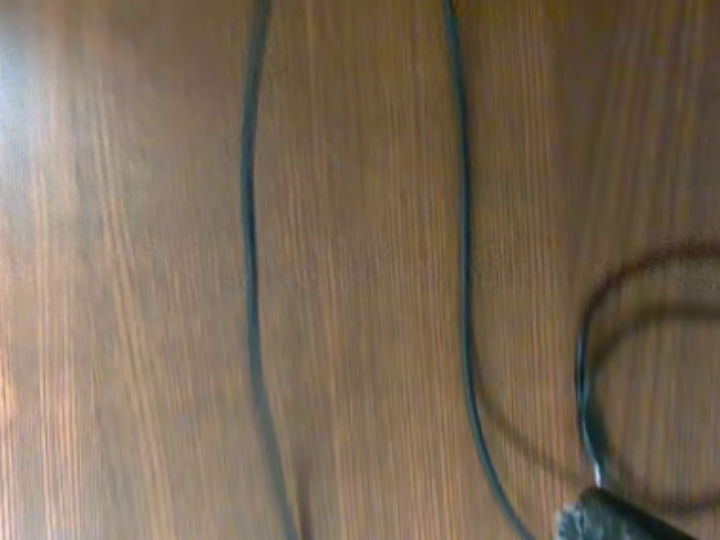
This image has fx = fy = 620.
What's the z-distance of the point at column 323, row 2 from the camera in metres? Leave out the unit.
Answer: 0.262
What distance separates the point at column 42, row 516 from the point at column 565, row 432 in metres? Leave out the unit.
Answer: 0.227
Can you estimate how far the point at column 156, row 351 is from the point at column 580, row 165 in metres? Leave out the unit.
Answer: 0.194
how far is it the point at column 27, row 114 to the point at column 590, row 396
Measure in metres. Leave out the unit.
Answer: 0.267
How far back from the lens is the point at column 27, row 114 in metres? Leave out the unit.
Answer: 0.251
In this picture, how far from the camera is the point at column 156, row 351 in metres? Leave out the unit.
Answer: 0.253
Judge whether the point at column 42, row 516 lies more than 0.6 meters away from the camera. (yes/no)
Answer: no
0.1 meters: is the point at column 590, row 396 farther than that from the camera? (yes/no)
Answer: yes
